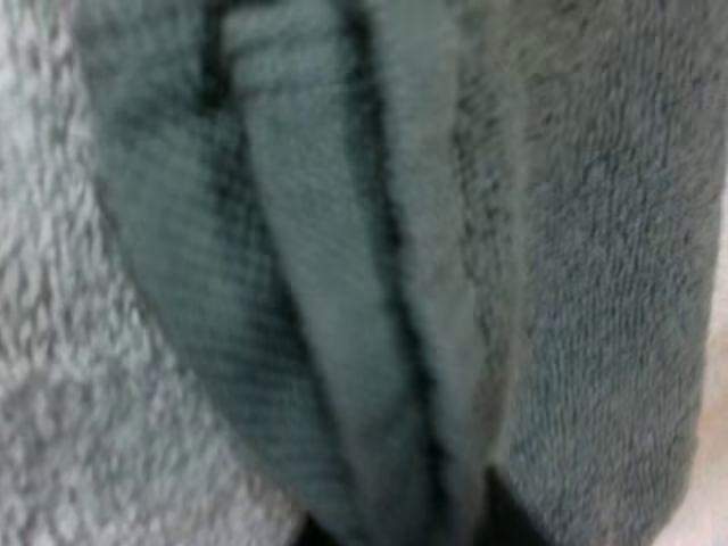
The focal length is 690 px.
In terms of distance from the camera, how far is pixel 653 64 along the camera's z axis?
15.3 centimetres

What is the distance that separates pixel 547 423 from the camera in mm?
172

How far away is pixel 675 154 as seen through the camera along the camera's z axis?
165mm

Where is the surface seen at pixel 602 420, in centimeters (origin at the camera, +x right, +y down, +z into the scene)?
(5.8, 3.5, 18.0)

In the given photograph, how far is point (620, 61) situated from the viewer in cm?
14.8

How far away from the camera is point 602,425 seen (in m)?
0.180

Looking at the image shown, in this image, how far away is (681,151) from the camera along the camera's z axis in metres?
0.165

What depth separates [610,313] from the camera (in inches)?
6.80

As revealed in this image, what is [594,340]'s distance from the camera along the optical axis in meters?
0.173

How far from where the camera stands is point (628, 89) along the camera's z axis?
152 mm

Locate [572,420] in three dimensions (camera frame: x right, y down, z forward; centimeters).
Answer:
(4.9, 3.4, 17.6)
